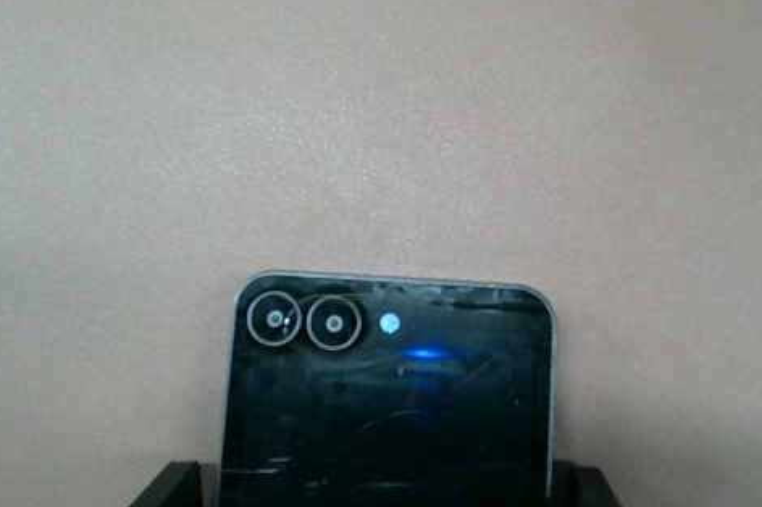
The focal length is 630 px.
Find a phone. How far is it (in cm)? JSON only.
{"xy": [383, 494], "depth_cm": 13.9}
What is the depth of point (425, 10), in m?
0.16
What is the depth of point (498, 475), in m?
0.14
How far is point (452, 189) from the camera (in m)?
0.16
